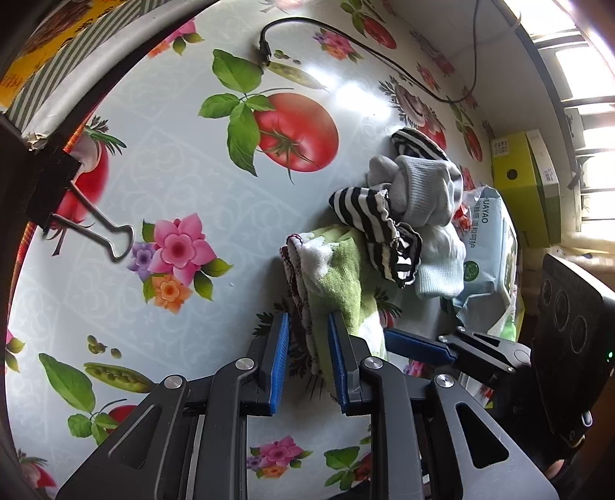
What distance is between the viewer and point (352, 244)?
0.417 feet

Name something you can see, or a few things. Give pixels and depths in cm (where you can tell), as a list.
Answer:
- binder clip (96, 226)
- yellow-green box (526, 184)
- flowered tablecloth (172, 173): 11.8 cm
- black cable (346, 35)

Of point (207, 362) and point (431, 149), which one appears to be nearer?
point (207, 362)

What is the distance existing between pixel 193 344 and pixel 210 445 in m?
0.094

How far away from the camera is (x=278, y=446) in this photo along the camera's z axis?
14.6cm

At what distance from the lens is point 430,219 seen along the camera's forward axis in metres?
0.163

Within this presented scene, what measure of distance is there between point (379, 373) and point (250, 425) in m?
0.124

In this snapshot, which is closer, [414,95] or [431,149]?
[431,149]

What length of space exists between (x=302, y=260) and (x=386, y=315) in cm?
10.9

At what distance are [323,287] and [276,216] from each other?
0.188 feet

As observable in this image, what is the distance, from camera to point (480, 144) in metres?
0.318

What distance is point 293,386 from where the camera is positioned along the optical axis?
0.499 ft

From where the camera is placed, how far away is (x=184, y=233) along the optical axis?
0.402 feet

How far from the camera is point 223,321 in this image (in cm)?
13.3

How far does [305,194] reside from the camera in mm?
156

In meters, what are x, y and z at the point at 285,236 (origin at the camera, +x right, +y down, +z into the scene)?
(-0.013, -0.014, 0.150)

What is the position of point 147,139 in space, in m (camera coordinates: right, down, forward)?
(-0.098, -0.073, 0.108)
